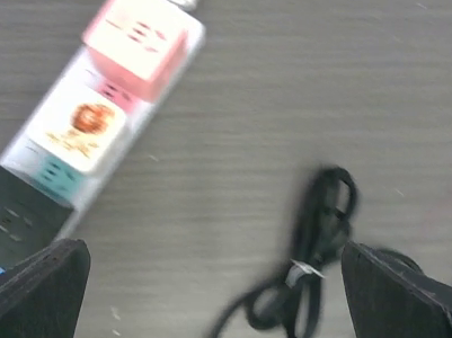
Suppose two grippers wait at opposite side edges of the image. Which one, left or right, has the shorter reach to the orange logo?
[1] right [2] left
2
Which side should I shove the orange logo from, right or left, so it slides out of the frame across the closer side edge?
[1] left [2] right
2
